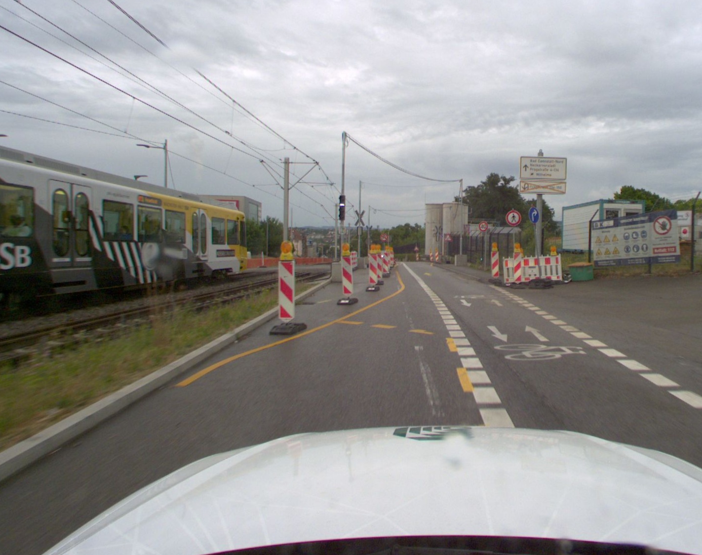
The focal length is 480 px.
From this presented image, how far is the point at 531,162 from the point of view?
58.2ft

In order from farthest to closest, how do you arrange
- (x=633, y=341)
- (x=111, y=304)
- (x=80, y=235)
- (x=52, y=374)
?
(x=111, y=304) → (x=80, y=235) → (x=633, y=341) → (x=52, y=374)

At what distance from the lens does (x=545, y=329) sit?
8.13m

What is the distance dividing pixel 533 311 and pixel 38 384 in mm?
8830

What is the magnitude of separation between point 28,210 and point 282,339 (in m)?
7.87

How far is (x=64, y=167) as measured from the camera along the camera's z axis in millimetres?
13570

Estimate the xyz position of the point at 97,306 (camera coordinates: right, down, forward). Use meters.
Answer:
(-6.99, 0.76, 15.03)

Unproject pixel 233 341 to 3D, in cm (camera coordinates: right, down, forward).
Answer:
(-184, 102, 837)

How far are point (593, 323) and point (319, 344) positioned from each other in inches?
199

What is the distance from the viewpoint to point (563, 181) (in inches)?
696

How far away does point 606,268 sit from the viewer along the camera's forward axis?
1658cm

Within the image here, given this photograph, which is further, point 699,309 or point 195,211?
point 195,211

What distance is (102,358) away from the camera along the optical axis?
21.1ft

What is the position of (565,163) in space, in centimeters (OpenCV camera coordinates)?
(852, -442, 1758)

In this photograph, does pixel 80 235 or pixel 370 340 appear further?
pixel 80 235

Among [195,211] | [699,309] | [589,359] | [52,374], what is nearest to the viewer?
[52,374]

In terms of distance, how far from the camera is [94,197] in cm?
1413

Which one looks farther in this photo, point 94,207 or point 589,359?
point 94,207

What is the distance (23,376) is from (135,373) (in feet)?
3.51

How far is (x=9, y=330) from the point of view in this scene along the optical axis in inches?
433

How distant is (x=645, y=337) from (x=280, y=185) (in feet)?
89.6

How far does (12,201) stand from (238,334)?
9669 mm

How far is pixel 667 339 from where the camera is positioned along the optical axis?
682cm
